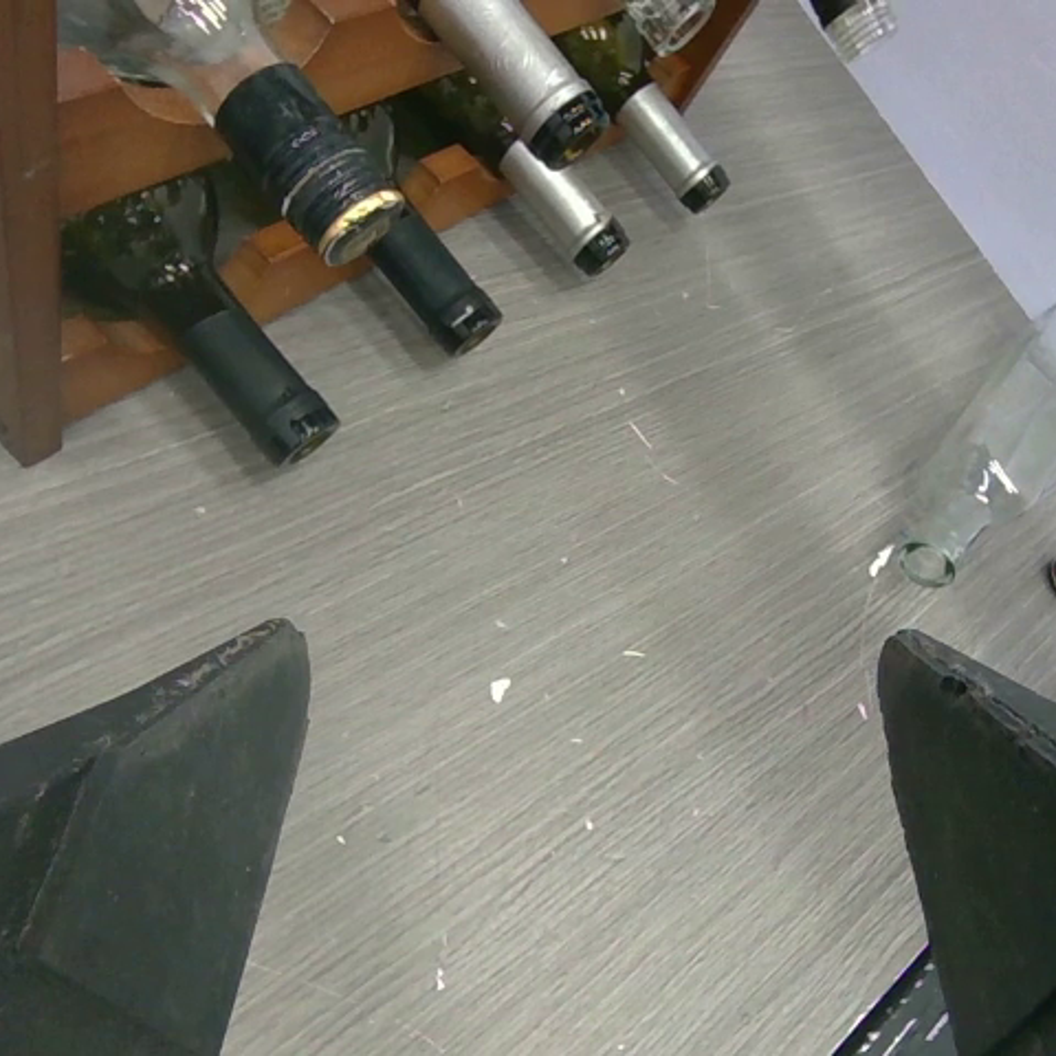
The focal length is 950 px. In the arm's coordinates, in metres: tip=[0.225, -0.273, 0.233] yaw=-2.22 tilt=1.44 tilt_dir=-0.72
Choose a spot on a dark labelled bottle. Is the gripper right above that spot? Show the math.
Dark labelled bottle: at (447, 111)
Going straight down, the gripper lands at: (308, 890)
Error right in the image ~ -0.002 m
Error up in the image ~ 0.331 m
Image right, in the arm's axes = (cos(yaw), sin(yaw)) = (cos(-2.22), sin(-2.22)) = (-0.605, -0.797)
Image up, in the arm's axes = (-sin(yaw), cos(yaw)) = (0.797, -0.605)
Move = error right * image right + error up * image up = -0.002 * (-0.605, -0.797) + 0.331 * (0.797, -0.605) = (0.265, -0.199) m
Goal = tip + move = (0.225, -0.273) + (0.265, -0.199) = (0.490, -0.472) m
Distance to move = sqrt(0.265**2 + (-0.199)**2) = 0.331 m
Lined up (within 0.02 m)? 0.331 >= 0.02, so no
